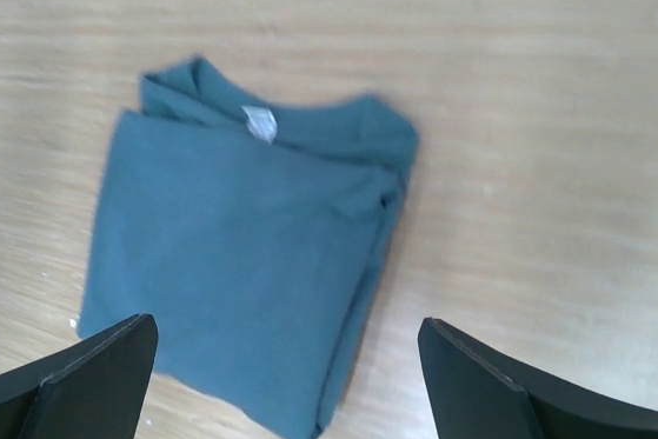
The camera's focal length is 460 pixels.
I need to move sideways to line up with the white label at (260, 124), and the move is 0.022 metres to the left.
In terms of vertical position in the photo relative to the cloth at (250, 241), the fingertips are further down.
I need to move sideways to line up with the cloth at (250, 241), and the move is 0.028 metres to the left.
